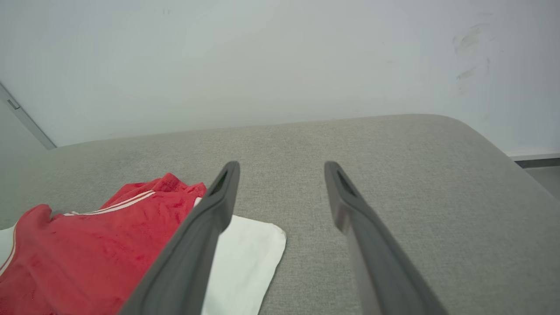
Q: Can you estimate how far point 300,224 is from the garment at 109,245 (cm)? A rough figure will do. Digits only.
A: 22
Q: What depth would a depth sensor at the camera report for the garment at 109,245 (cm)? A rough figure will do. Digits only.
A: 23
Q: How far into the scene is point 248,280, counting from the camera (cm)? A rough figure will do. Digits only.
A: 22
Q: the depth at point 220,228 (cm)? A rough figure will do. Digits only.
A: 8
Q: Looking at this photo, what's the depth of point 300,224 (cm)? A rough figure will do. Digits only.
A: 26
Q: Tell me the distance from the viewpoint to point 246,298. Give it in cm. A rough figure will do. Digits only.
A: 21
